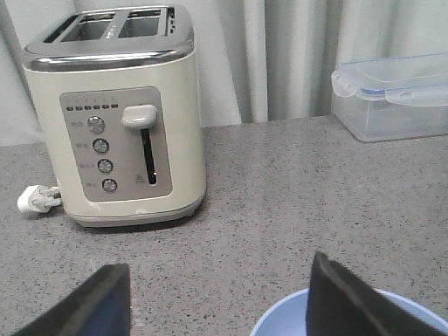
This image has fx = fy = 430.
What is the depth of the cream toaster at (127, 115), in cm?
37.9
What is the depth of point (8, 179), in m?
0.56
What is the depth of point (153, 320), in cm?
34.5
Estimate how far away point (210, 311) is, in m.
0.35
